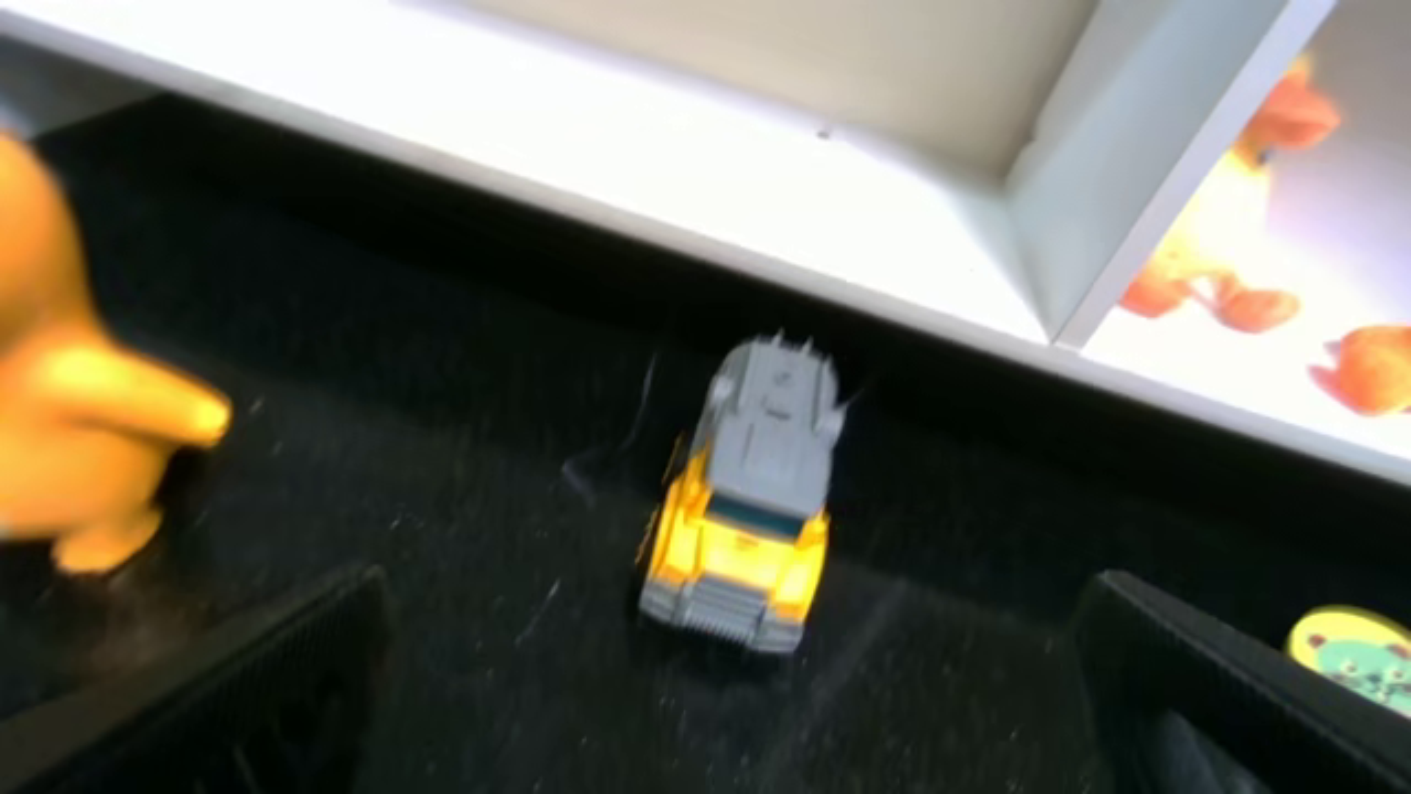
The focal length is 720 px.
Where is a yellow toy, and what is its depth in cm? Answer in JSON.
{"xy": [733, 554], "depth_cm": 23.3}
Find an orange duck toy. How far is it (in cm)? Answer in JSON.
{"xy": [1213, 241], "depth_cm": 32.2}
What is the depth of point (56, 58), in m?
0.400
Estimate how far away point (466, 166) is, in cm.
29.9
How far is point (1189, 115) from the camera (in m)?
0.247
